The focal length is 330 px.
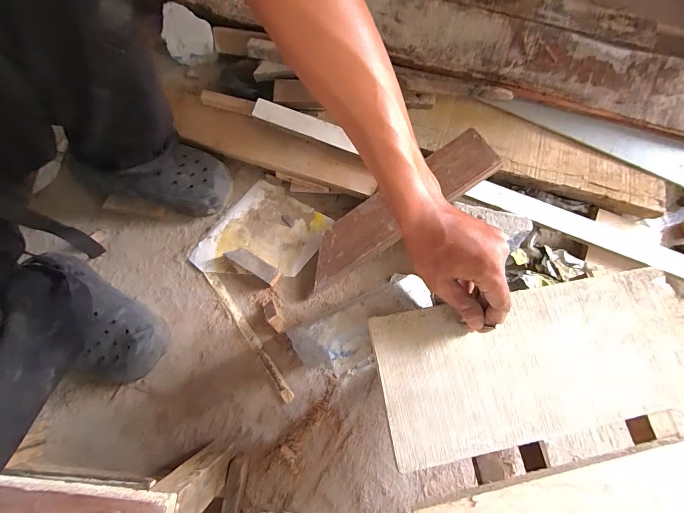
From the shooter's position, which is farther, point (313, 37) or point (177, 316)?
point (177, 316)

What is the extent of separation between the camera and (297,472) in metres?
0.493

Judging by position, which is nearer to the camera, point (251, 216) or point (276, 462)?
point (276, 462)

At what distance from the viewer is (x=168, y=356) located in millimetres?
541

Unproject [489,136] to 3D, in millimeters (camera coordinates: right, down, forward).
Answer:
(266, -217, 591)

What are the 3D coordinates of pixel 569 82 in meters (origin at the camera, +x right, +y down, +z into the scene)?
(0.399, -0.307, 0.577)

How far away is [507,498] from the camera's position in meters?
0.307

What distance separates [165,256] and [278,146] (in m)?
0.286

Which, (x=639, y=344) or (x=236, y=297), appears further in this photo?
(x=236, y=297)

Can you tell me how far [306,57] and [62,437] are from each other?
634 millimetres

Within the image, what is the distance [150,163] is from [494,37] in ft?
2.033

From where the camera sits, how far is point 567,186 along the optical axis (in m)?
0.570

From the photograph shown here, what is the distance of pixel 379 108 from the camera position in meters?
0.245

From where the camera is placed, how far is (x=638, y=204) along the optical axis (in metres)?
0.561

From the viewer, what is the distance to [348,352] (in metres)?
0.347

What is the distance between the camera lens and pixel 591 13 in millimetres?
584

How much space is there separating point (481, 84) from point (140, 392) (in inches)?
30.98

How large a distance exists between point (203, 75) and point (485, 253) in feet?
2.319

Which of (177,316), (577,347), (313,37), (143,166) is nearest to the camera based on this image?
(313,37)

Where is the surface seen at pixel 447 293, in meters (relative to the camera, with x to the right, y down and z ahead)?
(0.098, 0.034, 0.303)

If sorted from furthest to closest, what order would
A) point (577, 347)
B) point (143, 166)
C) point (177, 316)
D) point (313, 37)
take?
point (177, 316) → point (143, 166) → point (577, 347) → point (313, 37)

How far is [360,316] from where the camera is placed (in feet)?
1.156

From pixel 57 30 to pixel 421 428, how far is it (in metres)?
0.460
